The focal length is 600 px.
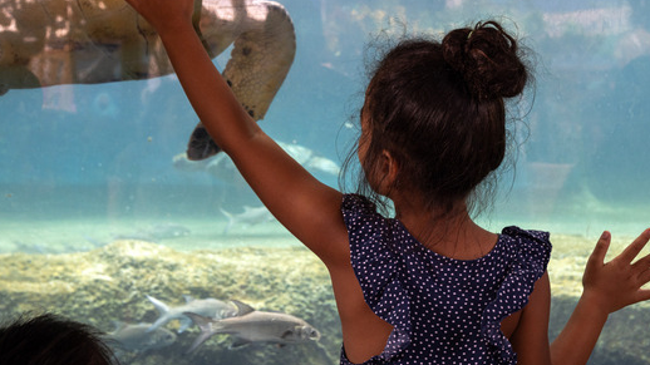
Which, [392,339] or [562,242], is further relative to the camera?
[562,242]

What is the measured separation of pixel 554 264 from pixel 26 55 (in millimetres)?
5072

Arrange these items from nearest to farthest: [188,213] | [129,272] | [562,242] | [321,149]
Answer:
[129,272]
[562,242]
[188,213]
[321,149]

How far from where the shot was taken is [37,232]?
8.85 m

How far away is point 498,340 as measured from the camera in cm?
102

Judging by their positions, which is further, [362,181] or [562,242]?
[562,242]

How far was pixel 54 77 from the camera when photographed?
1.63 metres

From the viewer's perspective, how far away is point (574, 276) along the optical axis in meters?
5.30

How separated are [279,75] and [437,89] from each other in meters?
0.99

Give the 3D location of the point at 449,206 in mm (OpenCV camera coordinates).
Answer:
(212, 40, 1046)

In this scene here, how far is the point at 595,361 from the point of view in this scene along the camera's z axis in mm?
4952

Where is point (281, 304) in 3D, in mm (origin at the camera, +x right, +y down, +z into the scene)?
(-355, 979, 4853)

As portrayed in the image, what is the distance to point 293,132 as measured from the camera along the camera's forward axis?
20.3 m

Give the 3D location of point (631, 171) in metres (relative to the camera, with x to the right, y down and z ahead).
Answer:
(14.08, -0.56, 28.71)

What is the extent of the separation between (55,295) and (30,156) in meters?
6.23

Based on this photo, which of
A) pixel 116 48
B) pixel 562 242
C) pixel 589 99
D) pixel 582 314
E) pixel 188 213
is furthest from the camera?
pixel 188 213

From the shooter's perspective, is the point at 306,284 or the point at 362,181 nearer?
the point at 362,181

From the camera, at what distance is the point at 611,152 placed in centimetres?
2612

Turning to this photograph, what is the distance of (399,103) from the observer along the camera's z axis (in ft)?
3.18

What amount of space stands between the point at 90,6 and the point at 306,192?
3.04 feet

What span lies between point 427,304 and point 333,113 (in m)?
17.6

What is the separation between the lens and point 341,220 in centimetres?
100

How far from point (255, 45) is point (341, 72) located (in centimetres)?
531
